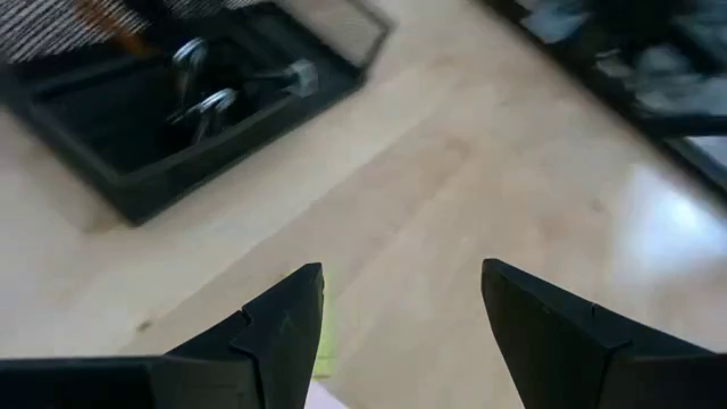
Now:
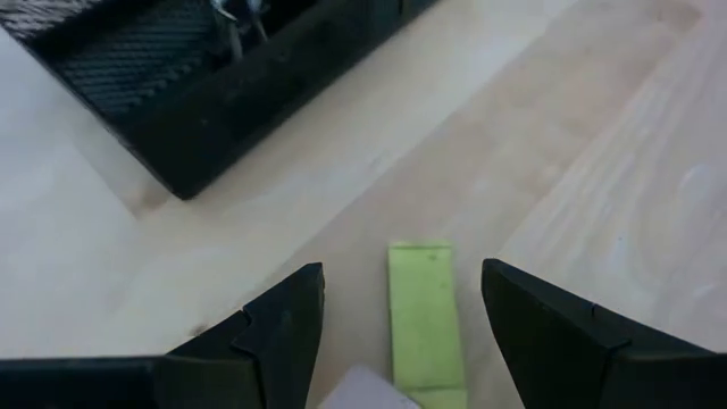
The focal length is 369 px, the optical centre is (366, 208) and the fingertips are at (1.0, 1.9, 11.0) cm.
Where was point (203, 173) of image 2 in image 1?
[149, 211]
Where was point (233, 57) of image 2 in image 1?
[194, 138]
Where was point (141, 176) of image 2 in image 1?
[92, 209]
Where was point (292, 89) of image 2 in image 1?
[220, 161]
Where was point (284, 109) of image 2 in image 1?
[212, 173]
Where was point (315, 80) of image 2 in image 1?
[235, 156]
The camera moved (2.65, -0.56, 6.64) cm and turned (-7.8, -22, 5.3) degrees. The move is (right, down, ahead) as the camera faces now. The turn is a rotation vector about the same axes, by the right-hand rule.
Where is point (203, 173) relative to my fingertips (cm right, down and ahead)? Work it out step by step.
In image 1: (149, 211)
Lens distortion: small
With the camera's turn undone = (149, 211) rotated by (7.8, 22, -5.3) degrees = (309, 174)
Parallax in x = 309 - 203 = 106 px
Pixels from centre = 309 - 366 = -57 px
Depth = (focal length · move right - pixels from centre · move ahead) / parallax = (369 · 2.65 - (-57) · 6.64) / 106 = (977.85 - (-378.48)) / 106 = 1356.33 / 106 = 12.8 cm
Right of the camera = (x - centre x) · depth / focal length = (203 - 366) · 12.8 / 369 = -5.7 cm
Down from the camera = (y - centre y) · depth / focal length = (173 - 208) · 12.8 / 369 = -1.2 cm
From the fingertips = (right, down, depth) - fingertips = (-5.7, -1.2, 12.8) - (1.0, 1.9, 11.0) = (-6.7, -3.1, 1.8) cm
Is that point where the fingertips would close? no
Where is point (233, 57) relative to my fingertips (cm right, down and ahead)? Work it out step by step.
In image 1: (194, 138)
Lens distortion: small
With the camera's turn undone = (194, 138) rotated by (7.8, 22, -5.3) degrees = (337, 102)
Parallax in x = 337 - 233 = 104 px
Pixels from centre = 337 - 366 = -29 px
Depth = (focal length · move right - pixels from centre · move ahead) / parallax = (369 · 2.65 - (-29) · 6.64) / 104 = (977.85 - (-192.56)) / 104 = 1170.41 / 104 = 11.3 cm
Right of the camera = (x - centre x) · depth / focal length = (233 - 366) · 11.3 / 369 = -4.1 cm
Down from the camera = (y - centre y) · depth / focal length = (57 - 208) · 11.3 / 369 = -4.6 cm
From the fingertips = (right, down, depth) - fingertips = (-4.1, -4.6, 11.3) - (1.0, 1.9, 11.0) = (-5.1, -6.5, 0.3) cm
Is that point where the fingertips would close? no
